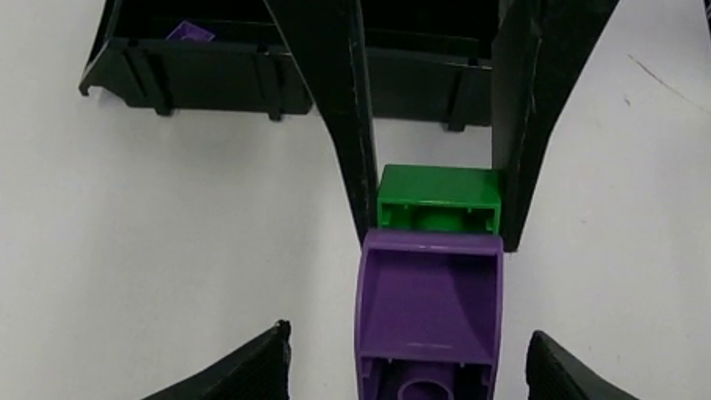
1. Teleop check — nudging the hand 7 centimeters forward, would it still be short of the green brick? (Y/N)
N.
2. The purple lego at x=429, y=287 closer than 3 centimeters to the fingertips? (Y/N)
Y.
